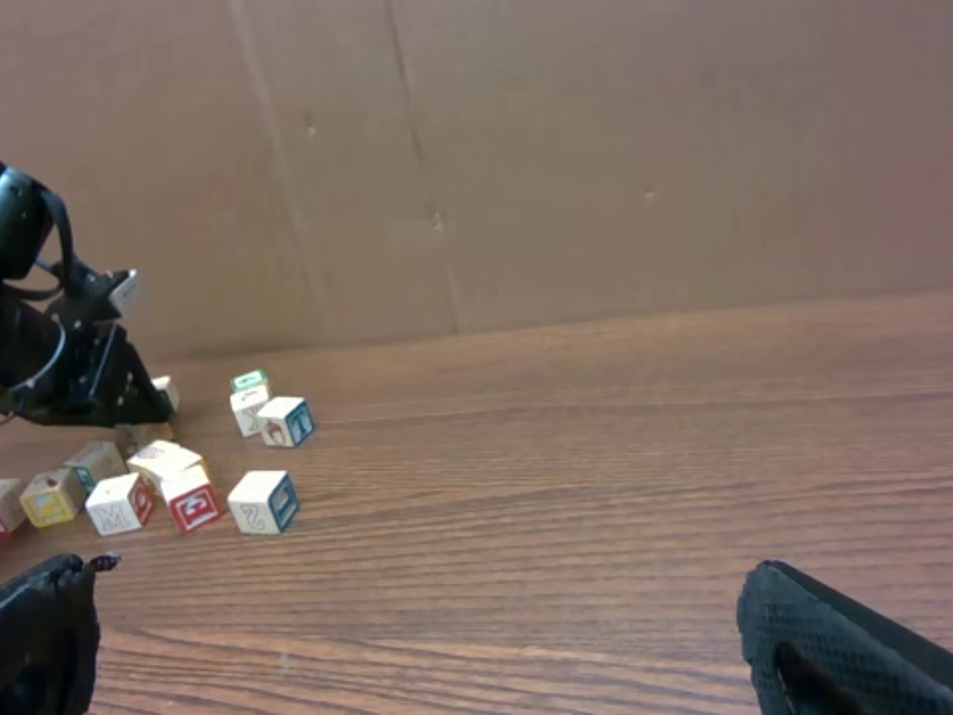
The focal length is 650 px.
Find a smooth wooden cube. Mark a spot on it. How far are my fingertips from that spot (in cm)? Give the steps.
Where the fingertips would meet: pixel (431, 591), depth ~ 9.5 cm
Smooth wooden cube: pixel (52, 497), depth ~ 47.8 cm
Forward = object depth - fingertip depth = 47.8 - 9.5 = 38.3 cm
Right of the fingertips ~ -28.4 cm
Down from the fingertips ~ 7.2 cm
Total distance = sqrt(forward**2 + right**2 + down**2) = sqrt(38.3**2 + (-28.4)**2 + 7.2**2) = 48.2 cm
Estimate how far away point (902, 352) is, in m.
0.455
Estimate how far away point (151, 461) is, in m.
0.481
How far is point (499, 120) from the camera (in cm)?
55.8
